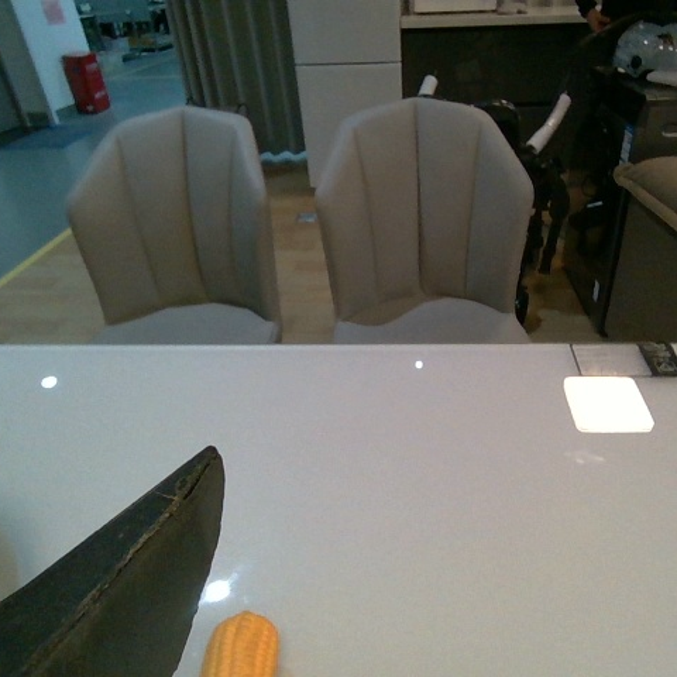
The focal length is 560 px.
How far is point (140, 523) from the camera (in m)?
0.078
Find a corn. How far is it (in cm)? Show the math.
Location: (241, 648)
Edge pixels: (209, 643), (278, 643)
Size in pixels = 278 − 209 = 69 px
Real size ≈ 4.5 cm
Depth = focal length × real size / size in pixels = 560 × 4.5 / 69 = 36.5 cm
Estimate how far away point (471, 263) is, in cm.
124.1
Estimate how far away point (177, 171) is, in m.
1.193
